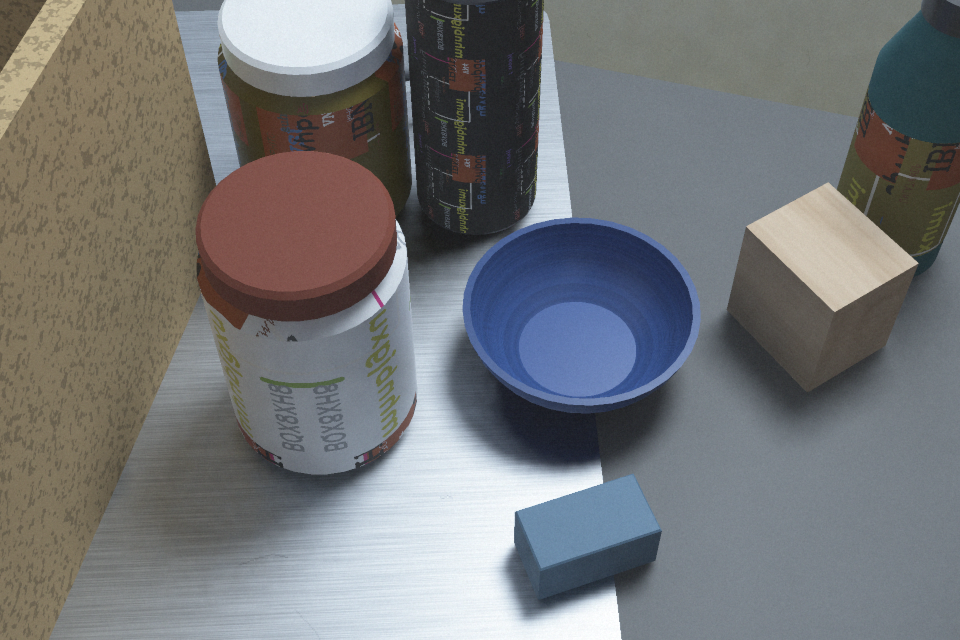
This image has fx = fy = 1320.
Query: Can you estimate how far the bowl at column 581, row 314 is from the block at column 586, row 536?
A. 3 centimetres
B. 11 centimetres
C. 6 centimetres
D. 21 centimetres
Result: B
Query: farther from camera: the block at column 586, row 536 than the bowl at column 581, row 314?
A. No
B. Yes
Result: A
Query: What's the camera depth reading for the jar at column 318, row 83?
A. 26 centimetres
B. 7 centimetres
C. 50 centimetres
D. 14 centimetres
Result: C
Query: What's the distance from my viewpoint to the surface at column 199, row 452?
A. 96 centimetres
B. 51 centimetres
Result: B
Query: How far is the jar at column 318, row 83 located from the surface at column 214, row 126?
A. 21 centimetres
B. 9 centimetres
C. 6 centimetres
D. 14 centimetres
Result: D
Query: How far would I have to move to get from the surface at column 123, row 460 to the surface at column 526, row 201 in a straight line?
A. 34 centimetres
B. 20 centimetres
Result: B
Query: The surface at column 448, row 427 from the surface at column 326, row 175, distance?
A. 12 centimetres
B. 23 centimetres
Result: A
